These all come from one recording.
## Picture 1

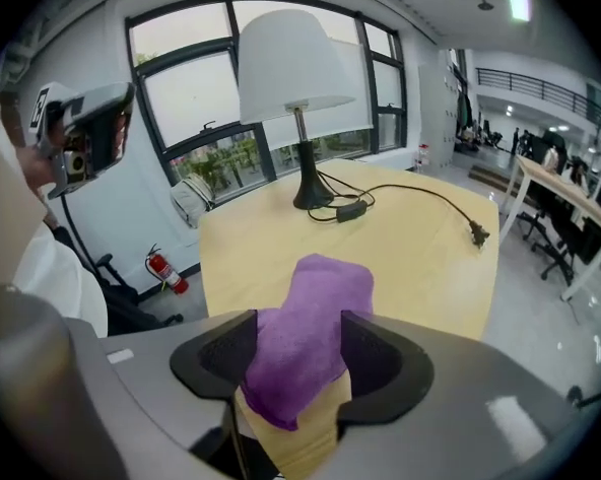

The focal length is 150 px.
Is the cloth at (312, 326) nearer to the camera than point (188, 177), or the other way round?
The cloth at (312, 326)
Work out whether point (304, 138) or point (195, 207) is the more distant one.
Point (195, 207)
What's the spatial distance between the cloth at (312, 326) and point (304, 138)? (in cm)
30.7 centimetres
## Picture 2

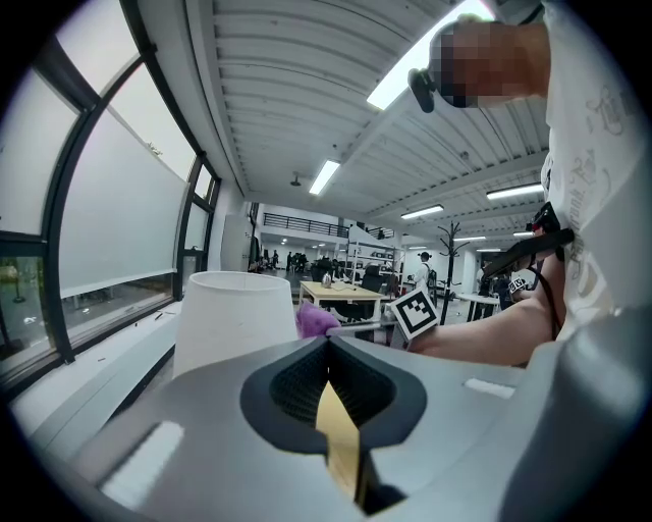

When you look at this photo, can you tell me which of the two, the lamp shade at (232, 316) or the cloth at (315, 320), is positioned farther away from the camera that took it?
The cloth
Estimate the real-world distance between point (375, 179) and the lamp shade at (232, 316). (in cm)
332.6 centimetres
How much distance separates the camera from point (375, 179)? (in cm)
279.4 centimetres
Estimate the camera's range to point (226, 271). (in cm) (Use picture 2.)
262.1 centimetres
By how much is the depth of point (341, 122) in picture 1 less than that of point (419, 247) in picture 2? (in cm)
299.1 centimetres
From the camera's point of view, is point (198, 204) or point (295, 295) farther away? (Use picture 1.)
Point (198, 204)
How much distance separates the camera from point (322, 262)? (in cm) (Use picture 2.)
271.5 centimetres
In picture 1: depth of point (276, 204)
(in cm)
37.7 centimetres
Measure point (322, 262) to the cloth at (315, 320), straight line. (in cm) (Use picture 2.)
243.6 centimetres
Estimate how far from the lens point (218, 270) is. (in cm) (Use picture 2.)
256.7 centimetres
